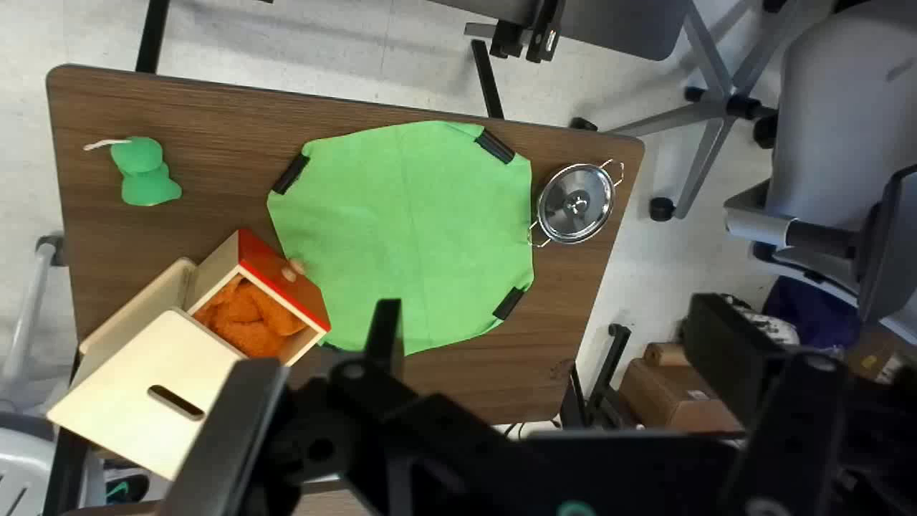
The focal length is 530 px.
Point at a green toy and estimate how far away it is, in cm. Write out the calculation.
Location: (143, 173)
Opposite edges: (119, 139), (150, 206)
Size in pixels = sqrt((150 - 119)**2 + (206 - 139)**2) = 74 px
Real size ~ 6.4 cm
Depth = focal length * real size / size in pixels = 530 * 6.4 / 74 = 45.8 cm
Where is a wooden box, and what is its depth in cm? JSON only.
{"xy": [158, 373], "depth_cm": 48.0}
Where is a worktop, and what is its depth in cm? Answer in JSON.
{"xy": [229, 108], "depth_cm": 50.3}
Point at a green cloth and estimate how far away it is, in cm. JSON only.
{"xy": [407, 237], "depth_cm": 61.1}
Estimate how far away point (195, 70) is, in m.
1.113
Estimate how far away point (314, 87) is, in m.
1.192
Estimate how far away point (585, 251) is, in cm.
70.0
